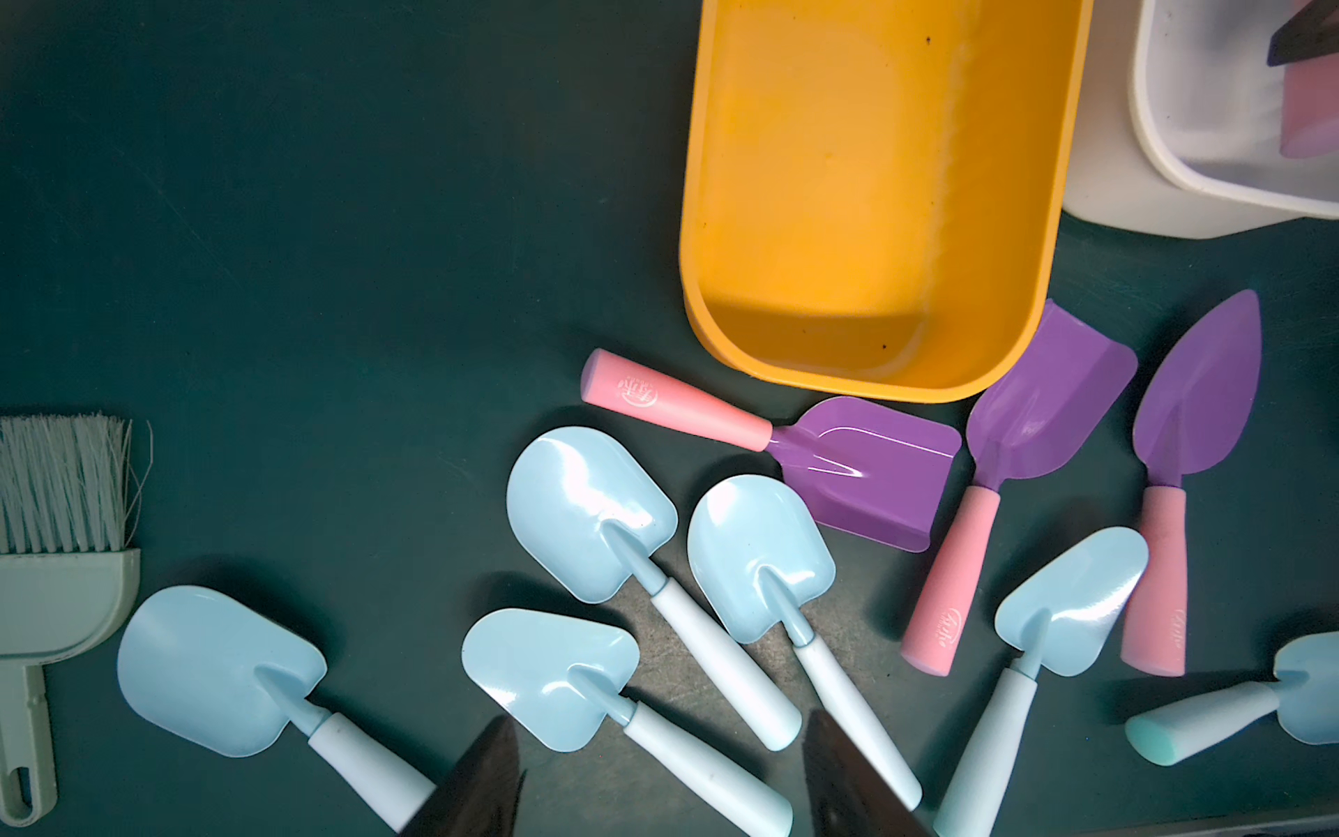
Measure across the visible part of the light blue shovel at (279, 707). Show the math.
Real span ≈ 6.1 cm
Edges: (257, 752), (311, 644)
Apparent span = √((311 − 257)² + (752 − 644)²) = 121 px
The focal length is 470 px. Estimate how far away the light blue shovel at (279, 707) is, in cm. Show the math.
Distance = focal length × real span ÷ apparent span = 470 × 6.1 ÷ 121 = 23.7 cm
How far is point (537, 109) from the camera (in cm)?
23.8
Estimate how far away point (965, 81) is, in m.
0.250
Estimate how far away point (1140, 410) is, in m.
0.281
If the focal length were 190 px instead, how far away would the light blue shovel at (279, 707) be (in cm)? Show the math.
Distance = focal length × real span ÷ apparent span = 190 × 6.1 ÷ 121 = 9.6 cm
